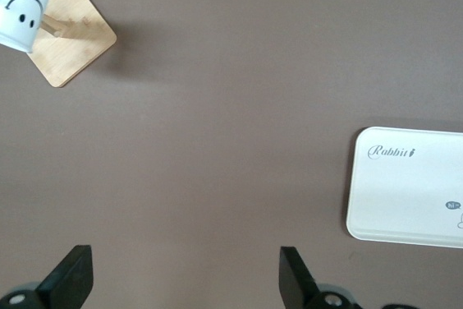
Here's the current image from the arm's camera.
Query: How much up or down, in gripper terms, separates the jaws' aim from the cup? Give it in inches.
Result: 7.3 inches up
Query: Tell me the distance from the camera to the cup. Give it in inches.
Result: ~12.9 inches
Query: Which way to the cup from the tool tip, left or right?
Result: Left
